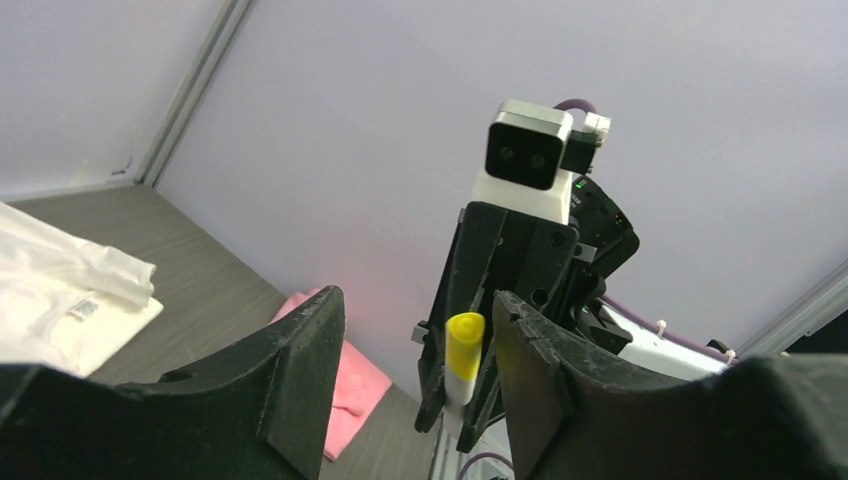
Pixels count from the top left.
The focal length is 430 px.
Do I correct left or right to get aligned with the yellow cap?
right
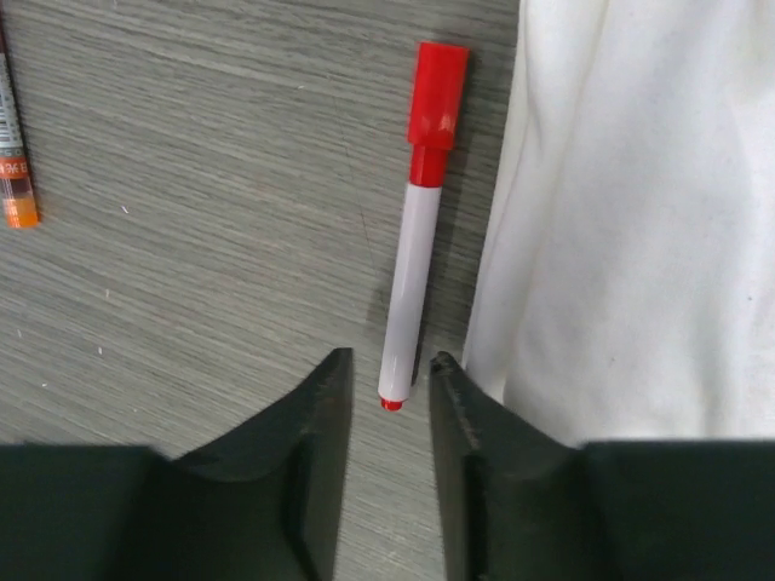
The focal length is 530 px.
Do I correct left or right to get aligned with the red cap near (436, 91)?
right
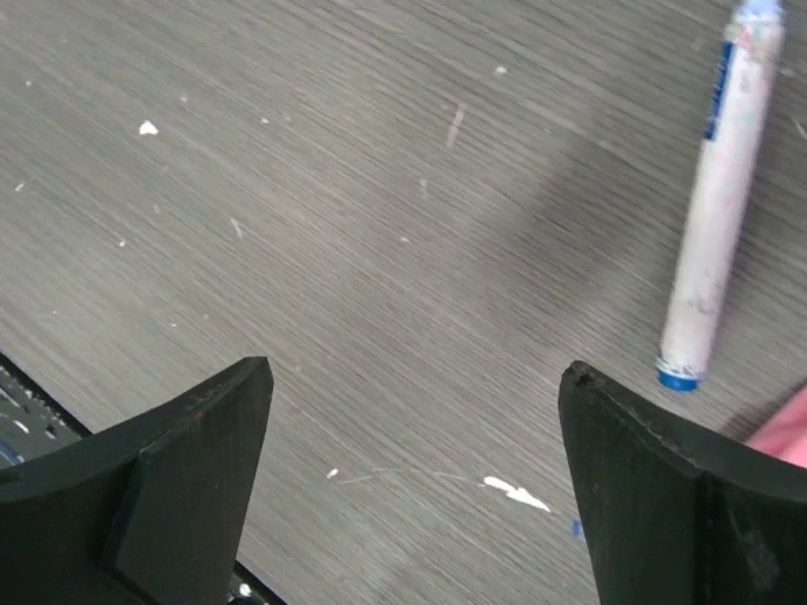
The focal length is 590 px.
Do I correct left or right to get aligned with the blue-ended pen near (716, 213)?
right
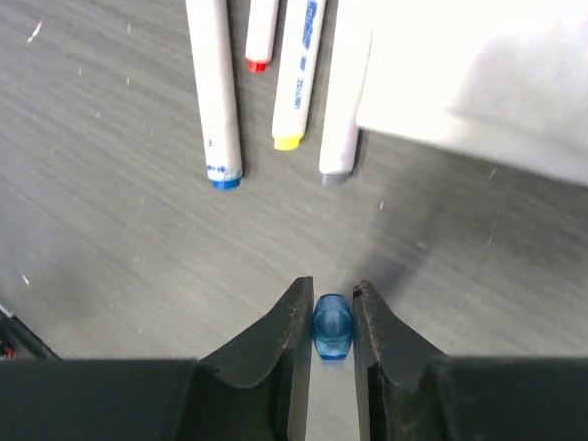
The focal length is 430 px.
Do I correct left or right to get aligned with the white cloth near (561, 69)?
right
